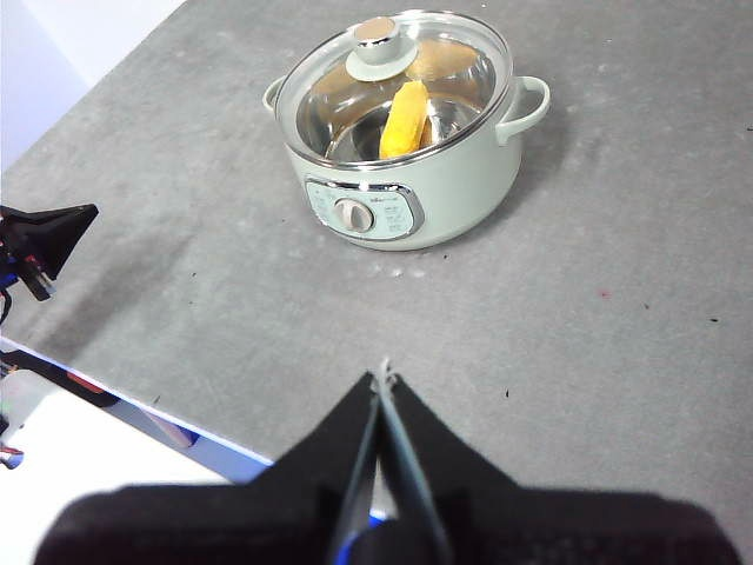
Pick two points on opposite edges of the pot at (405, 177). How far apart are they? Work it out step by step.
Real span ≈ 23.7 cm
Opposite edges: (298, 180), (523, 75)
Apparent span = sqrt((523 - 298)^2 + (180 - 75)^2) = 248 px
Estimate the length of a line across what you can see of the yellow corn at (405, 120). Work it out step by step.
Real span ≈ 3.7 cm
Opposite edges: (388, 116), (425, 126)
Apparent span = sqrt((425 - 388)^2 + (126 - 116)^2) = 38 px
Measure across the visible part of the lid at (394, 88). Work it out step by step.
Real span ≈ 23.2 cm
Opposite edges: (283, 133), (505, 44)
Apparent span = sqrt((505 - 283)^2 + (133 - 44)^2) = 239 px
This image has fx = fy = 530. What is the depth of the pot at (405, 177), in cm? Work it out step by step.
Distance from the camera = focal length * real span / apparent span = 530 * 23.7 / 248 = 50.6 cm
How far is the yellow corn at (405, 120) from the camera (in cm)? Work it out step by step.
Distance from the camera = focal length * real span / apparent span = 530 * 3.7 / 38 = 51.6 cm
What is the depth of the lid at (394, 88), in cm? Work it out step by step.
Distance from the camera = focal length * real span / apparent span = 530 * 23.2 / 239 = 51.4 cm
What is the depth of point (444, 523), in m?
0.069
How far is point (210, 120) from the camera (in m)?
0.799
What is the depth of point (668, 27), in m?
0.677
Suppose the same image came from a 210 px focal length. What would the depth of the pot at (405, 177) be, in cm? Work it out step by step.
Distance from the camera = focal length * real span / apparent span = 210 * 23.7 / 248 = 20.1 cm
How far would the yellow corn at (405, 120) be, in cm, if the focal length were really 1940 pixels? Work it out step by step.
Distance from the camera = focal length * real span / apparent span = 1940 * 3.7 / 38 = 188.9 cm
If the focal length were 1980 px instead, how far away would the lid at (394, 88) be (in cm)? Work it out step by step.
Distance from the camera = focal length * real span / apparent span = 1980 * 23.2 / 239 = 192.2 cm
